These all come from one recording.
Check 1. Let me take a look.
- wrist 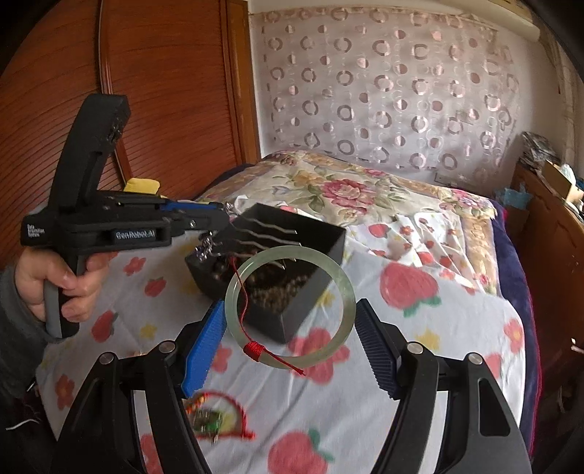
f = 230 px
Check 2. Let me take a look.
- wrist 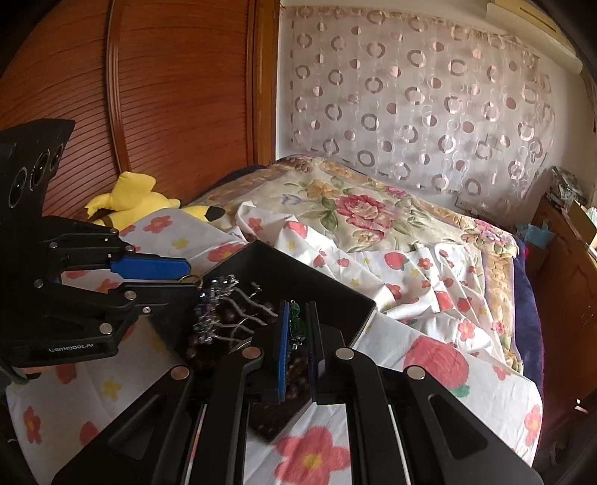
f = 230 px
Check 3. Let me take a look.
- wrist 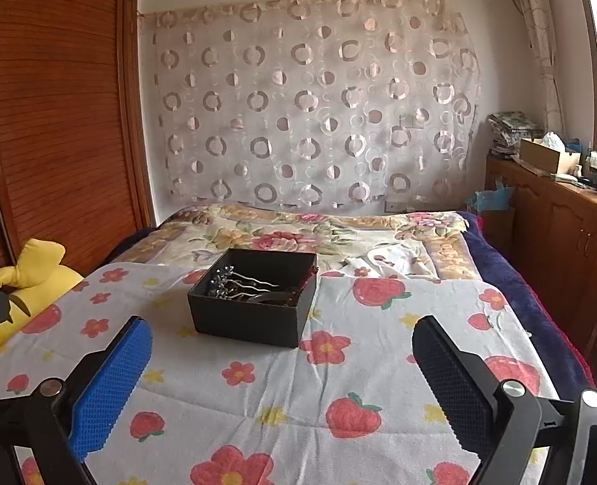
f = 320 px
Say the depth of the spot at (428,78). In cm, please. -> 176 cm.
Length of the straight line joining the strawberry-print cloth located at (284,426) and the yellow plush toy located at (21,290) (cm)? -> 72 cm.
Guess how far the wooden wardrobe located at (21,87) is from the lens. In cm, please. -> 61 cm.
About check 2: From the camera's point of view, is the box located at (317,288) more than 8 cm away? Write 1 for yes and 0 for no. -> 1
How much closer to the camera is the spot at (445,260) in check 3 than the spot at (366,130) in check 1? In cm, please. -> 59 cm.
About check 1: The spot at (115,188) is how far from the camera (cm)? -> 67 cm.
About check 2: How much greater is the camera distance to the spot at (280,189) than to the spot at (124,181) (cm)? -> 49 cm.
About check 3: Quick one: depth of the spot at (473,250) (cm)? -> 109 cm.
